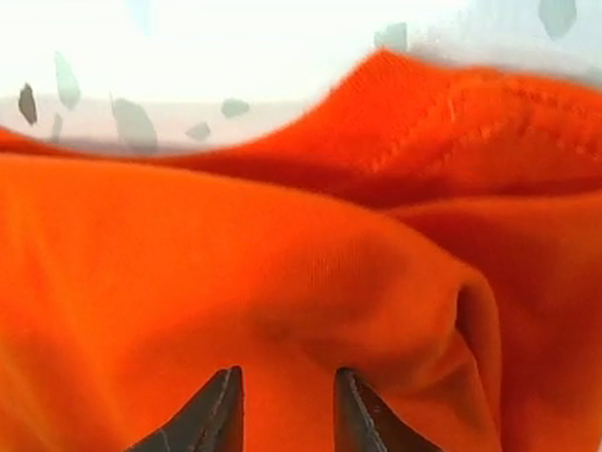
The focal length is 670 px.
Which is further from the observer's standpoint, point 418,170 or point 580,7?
point 418,170

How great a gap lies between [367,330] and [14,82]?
0.146 m

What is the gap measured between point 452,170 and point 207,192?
5.8 centimetres

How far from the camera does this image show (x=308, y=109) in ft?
0.551

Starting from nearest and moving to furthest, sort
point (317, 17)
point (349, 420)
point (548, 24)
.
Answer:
point (349, 420)
point (548, 24)
point (317, 17)

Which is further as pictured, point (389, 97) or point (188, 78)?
point (188, 78)

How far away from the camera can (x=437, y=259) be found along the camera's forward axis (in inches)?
5.56

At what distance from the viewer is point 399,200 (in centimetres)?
15.7

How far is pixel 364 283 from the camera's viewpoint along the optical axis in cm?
14.9

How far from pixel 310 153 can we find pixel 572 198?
2.43 inches

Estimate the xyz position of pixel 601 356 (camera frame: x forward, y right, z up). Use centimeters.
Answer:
(14.0, 6.4, -2.8)

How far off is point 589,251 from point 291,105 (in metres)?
0.078

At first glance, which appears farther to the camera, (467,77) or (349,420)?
(467,77)

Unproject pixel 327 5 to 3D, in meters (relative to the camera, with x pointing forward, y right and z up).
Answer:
(0.158, 0.006, 0.050)

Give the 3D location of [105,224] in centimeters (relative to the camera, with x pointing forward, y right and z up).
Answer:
(17.7, -5.2, 0.0)

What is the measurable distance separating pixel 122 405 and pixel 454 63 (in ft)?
0.420

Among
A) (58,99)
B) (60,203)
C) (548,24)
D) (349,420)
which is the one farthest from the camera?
(58,99)

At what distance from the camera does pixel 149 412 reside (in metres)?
0.187

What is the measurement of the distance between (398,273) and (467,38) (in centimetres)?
5.1

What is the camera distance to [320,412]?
171 mm

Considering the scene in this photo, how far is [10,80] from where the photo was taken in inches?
8.67

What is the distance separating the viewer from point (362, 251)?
0.484ft

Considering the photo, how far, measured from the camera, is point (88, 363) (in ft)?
0.629
